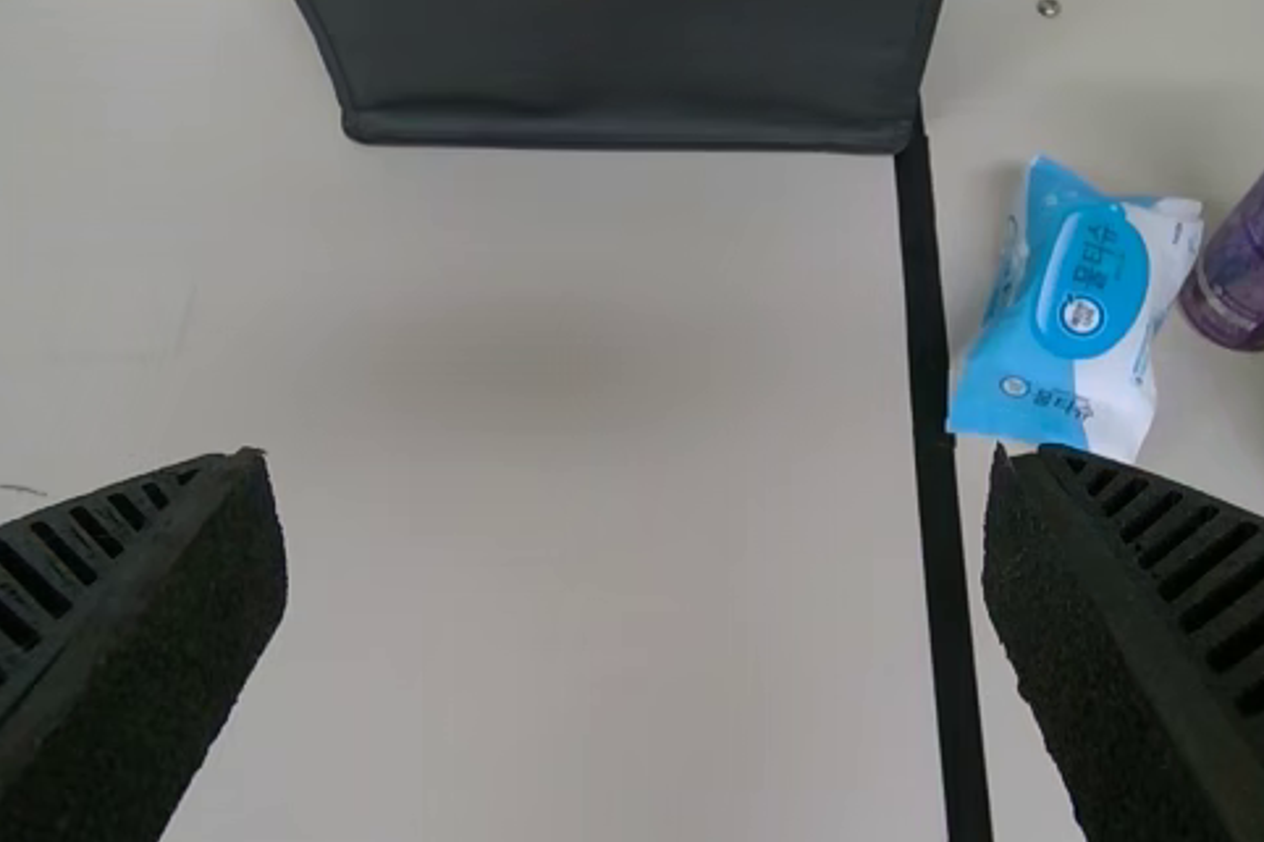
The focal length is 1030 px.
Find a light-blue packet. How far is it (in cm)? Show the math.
Location: (1092, 268)
Edges: (995, 294), (1151, 339)
Span in pixels = sqrt((1151 - 995)**2 + (339 - 294)**2) = 162 px
Physical span ~ 7.1 cm
Depth = focal length * physical span / span in pixels = 1030 * 7.1 / 162 = 45.1 cm
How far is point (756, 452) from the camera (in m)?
0.475
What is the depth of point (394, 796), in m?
0.409
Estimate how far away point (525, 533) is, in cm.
45.6
